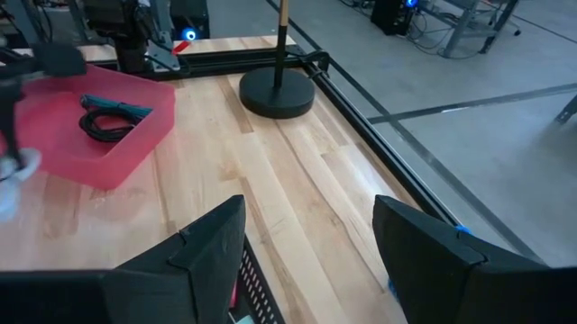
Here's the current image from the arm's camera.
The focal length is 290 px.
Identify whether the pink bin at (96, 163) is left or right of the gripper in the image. Left
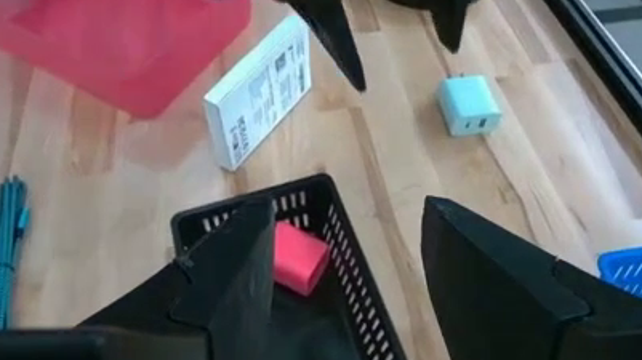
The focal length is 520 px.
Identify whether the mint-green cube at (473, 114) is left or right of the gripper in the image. Right
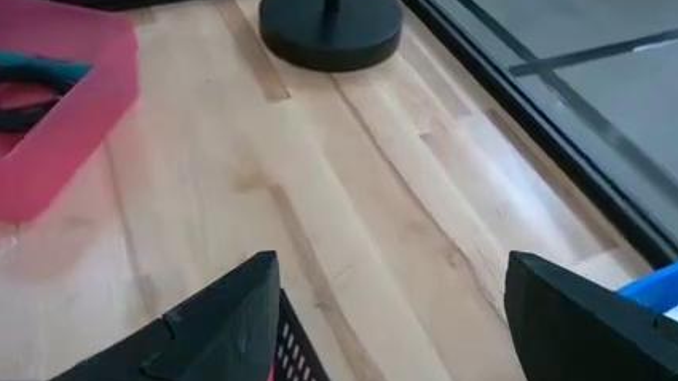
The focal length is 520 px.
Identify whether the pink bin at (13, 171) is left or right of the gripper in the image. Left
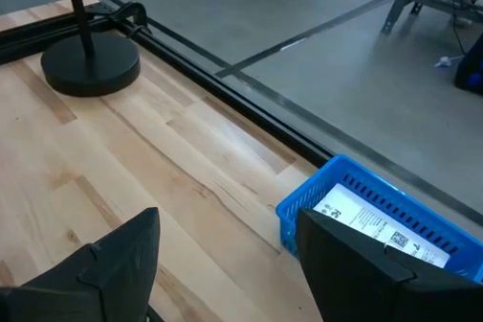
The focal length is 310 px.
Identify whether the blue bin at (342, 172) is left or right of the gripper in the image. Right
